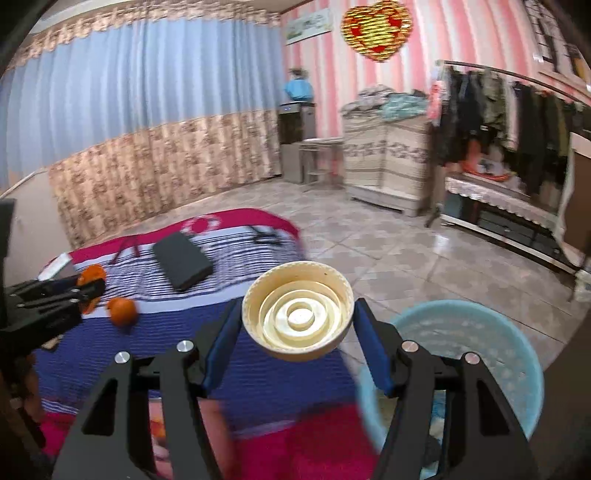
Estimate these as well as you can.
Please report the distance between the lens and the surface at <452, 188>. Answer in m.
About 1.43 m from the camera.

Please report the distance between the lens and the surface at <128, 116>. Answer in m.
About 1.54 m from the camera.

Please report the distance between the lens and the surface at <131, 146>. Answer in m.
About 1.70 m from the camera.

